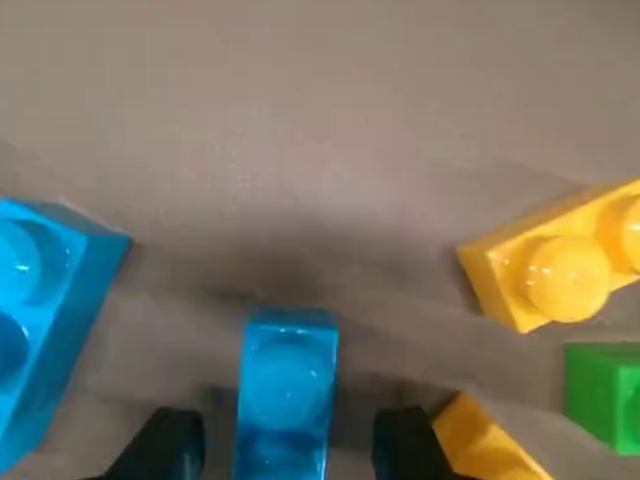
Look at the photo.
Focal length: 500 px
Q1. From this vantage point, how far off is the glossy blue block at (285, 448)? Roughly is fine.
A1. ~14 centimeters

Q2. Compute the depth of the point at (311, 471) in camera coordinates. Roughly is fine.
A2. ~14 centimeters

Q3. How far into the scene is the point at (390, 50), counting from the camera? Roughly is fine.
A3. ~20 centimeters

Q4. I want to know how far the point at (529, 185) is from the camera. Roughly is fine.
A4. ~20 centimeters

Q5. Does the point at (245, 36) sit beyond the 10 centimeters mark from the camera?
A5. yes

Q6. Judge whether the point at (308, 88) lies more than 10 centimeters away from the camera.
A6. yes

